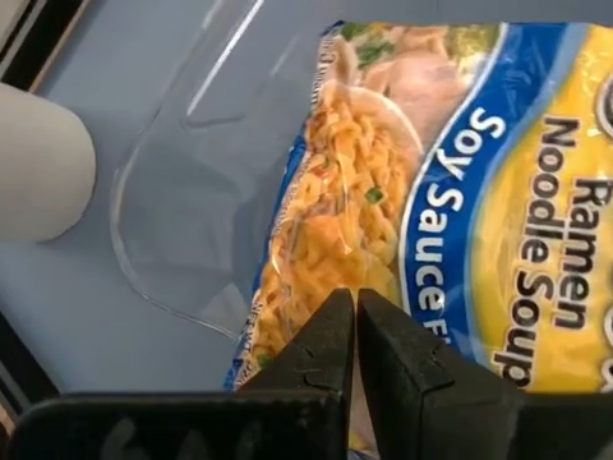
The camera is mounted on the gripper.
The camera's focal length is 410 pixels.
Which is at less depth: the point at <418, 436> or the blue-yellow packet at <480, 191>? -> The point at <418, 436>.
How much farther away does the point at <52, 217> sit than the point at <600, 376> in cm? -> Approx. 16.6 cm.
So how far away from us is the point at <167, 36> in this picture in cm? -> Approx. 25.4 cm.
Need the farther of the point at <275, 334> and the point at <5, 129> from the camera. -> The point at <5, 129>.
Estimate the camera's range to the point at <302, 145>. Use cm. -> Approx. 12.9 cm.
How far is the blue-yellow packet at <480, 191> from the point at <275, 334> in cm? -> Approx. 6.7 cm.
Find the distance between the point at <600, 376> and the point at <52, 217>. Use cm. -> Approx. 27.9 cm.
